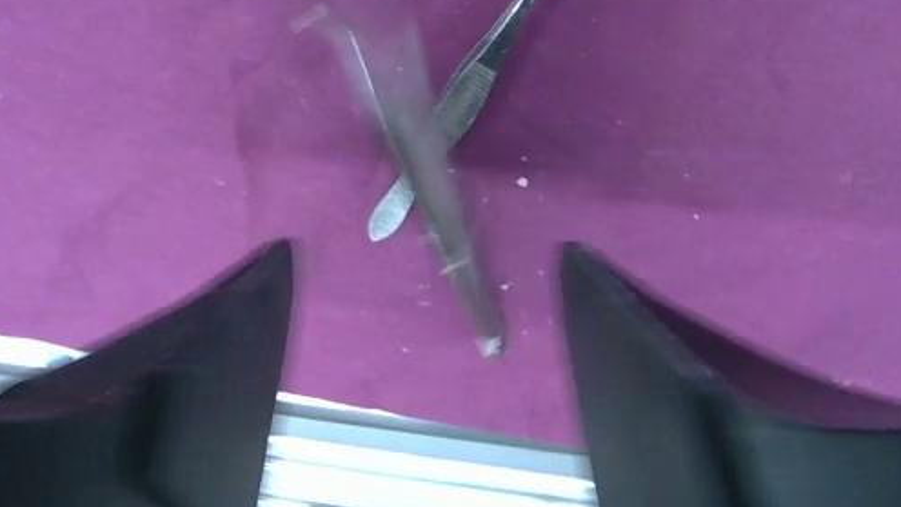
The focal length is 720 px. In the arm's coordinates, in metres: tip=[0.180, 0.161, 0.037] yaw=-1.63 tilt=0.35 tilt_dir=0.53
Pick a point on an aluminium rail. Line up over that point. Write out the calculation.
Aluminium rail: pixel (418, 489)
Where the gripper would land: (449, 185)
Error right in the image ≈ -0.011 m
Error up in the image ≈ -0.145 m
Image right, in the arm's axes = (cos(yaw), sin(yaw)) = (cos(-1.63), sin(-1.63)) = (-0.059, -0.998)
Image up, in the arm's axes = (-sin(yaw), cos(yaw)) = (0.998, -0.059)
Move = error right × image right + error up × image up = -0.011 × (-0.059, -0.998) + (-0.145) × (0.998, -0.059) = (-0.144, 0.020) m
New position = tip + move = (0.180, 0.161) + (-0.144, 0.020) = (0.036, 0.181) m
Distance to move = √((-0.144)² + 0.020²) = 0.145 m
Lined up already (within 0.02 m)? 0.145 ≥ 0.02, so no
